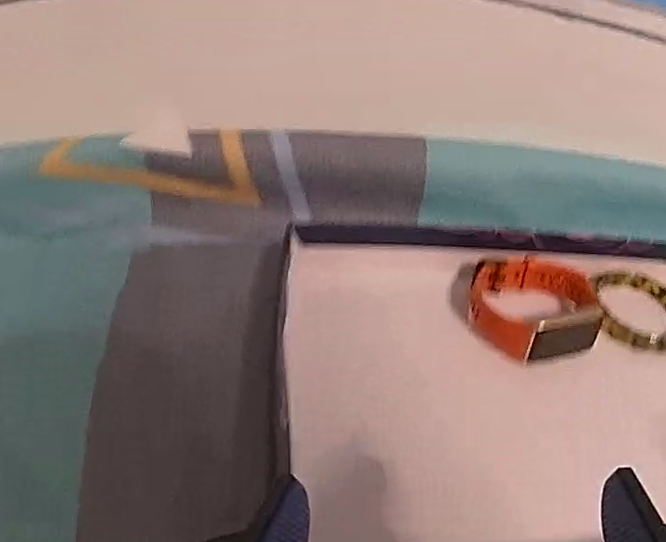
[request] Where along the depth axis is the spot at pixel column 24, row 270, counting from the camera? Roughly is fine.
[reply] 303 millimeters.
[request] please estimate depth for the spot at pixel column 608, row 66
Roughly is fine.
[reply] 322 millimeters.
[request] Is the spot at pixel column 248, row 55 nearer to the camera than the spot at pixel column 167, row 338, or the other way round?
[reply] The spot at pixel column 167, row 338.
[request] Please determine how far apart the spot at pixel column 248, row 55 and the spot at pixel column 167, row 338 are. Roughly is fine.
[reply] 168 millimeters.
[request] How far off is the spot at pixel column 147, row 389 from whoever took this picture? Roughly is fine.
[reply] 233 millimeters.
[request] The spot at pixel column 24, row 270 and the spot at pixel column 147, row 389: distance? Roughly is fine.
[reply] 135 millimeters.
